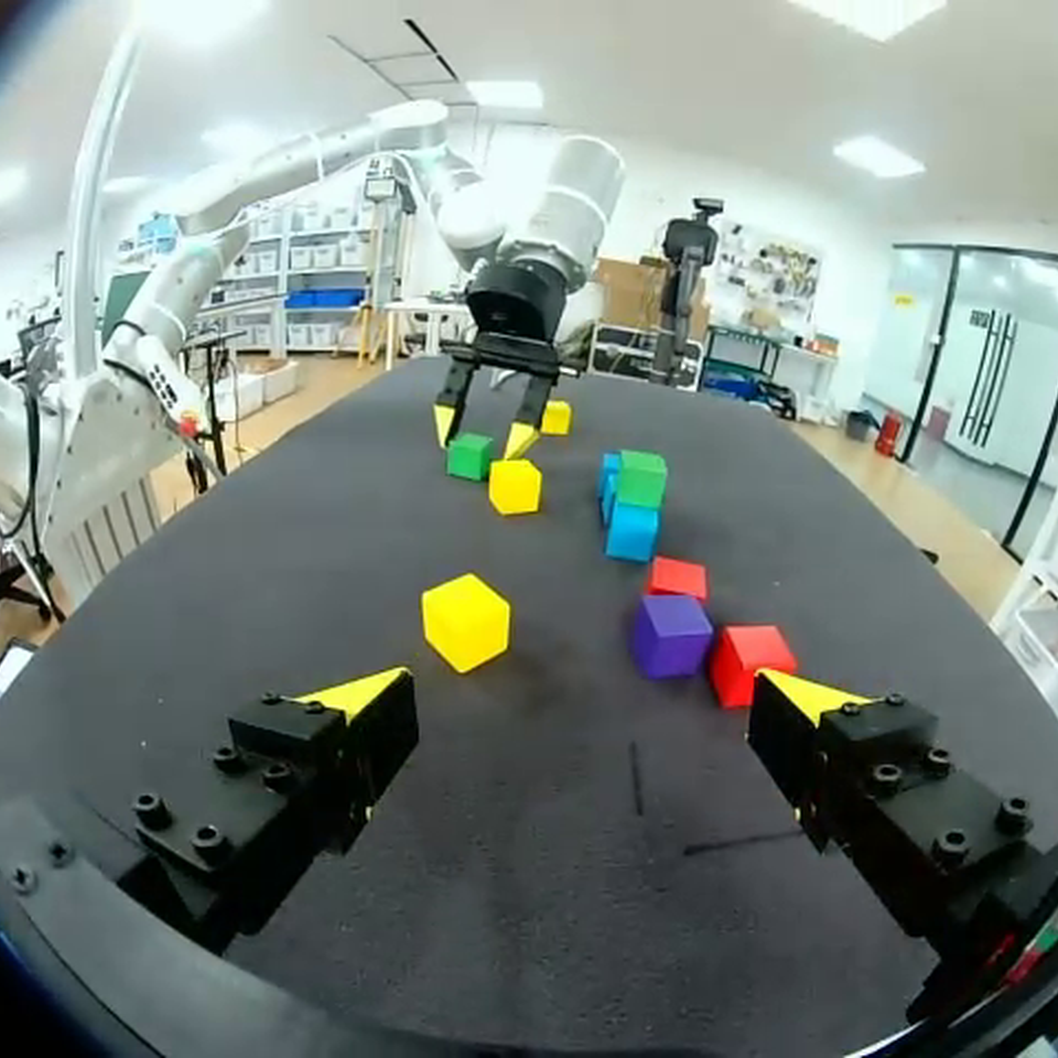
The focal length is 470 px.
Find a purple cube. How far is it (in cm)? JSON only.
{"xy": [671, 640], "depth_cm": 21.0}
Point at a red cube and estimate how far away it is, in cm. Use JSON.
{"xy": [746, 649], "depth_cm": 20.7}
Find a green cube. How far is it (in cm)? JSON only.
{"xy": [470, 450], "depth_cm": 37.1}
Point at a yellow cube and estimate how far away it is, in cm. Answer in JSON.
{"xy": [466, 616], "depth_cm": 19.7}
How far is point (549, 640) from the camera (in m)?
0.235
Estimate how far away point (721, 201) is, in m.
2.335
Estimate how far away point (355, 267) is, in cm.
373.8
